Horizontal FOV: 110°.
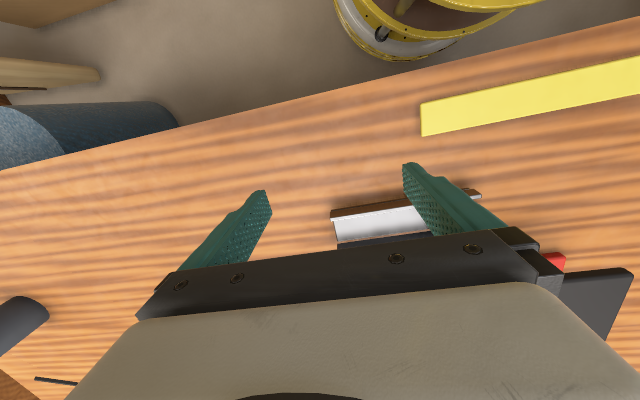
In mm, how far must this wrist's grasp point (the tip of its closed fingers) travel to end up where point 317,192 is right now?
228

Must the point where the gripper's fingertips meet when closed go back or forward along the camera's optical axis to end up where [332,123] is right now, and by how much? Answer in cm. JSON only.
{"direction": "forward", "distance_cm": 17.5}

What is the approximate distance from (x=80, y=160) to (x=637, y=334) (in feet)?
3.99

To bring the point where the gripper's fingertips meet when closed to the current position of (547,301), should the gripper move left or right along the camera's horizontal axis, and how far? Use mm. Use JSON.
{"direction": "right", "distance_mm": 35}

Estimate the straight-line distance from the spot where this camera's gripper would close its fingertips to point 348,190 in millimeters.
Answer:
225

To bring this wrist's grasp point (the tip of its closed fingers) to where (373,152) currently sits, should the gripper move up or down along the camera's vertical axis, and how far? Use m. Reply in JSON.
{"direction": "up", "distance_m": 0.071}

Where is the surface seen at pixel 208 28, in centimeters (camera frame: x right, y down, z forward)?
(-48.4, -74.4, 98.1)

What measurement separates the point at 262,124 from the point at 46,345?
0.98 m

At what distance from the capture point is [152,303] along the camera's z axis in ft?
0.23

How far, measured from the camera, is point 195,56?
102.9 centimetres

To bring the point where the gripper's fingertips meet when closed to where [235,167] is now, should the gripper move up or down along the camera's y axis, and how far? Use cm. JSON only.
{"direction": "up", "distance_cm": 5.0}

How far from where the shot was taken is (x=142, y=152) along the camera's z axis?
1.320 ft

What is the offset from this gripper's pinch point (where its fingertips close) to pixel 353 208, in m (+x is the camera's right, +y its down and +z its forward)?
(0.048, 0.023, 0.210)

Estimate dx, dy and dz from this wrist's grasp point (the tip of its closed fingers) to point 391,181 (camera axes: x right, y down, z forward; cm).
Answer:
(11.4, -2.5, 20.9)

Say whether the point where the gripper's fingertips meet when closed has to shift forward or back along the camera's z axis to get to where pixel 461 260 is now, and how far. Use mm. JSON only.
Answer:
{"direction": "back", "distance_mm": 125}

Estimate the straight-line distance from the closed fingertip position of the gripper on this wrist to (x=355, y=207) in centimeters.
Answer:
23.0

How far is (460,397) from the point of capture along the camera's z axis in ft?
0.12

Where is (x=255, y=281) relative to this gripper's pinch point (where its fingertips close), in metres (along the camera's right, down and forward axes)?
(-0.031, 0.033, -0.115)

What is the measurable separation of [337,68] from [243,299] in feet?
3.72

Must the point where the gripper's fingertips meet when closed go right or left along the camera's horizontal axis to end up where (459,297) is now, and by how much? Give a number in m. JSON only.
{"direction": "right", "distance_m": 0.020}
